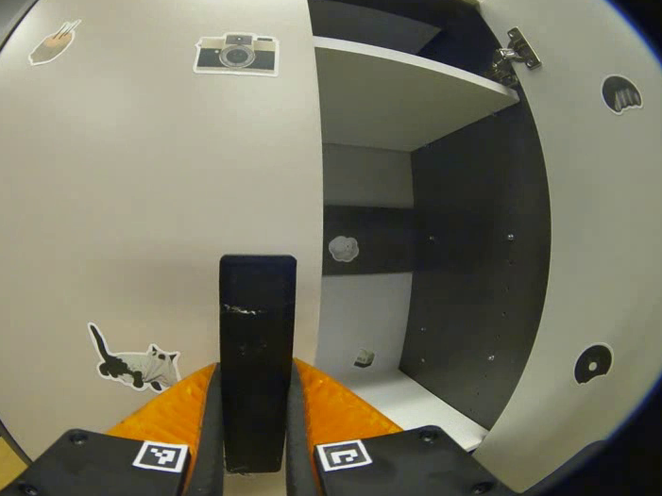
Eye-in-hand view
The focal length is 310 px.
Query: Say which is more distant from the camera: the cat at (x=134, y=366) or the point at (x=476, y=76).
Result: the point at (x=476, y=76)
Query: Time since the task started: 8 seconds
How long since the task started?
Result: The task started 8 seconds ago.
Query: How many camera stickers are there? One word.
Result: One
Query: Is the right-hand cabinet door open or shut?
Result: The right-hand cabinet door is open.
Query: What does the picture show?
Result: A gripper with orange fingers and a black bar in front of a pale cabinet decorated with stickers, with shelves visible inside.
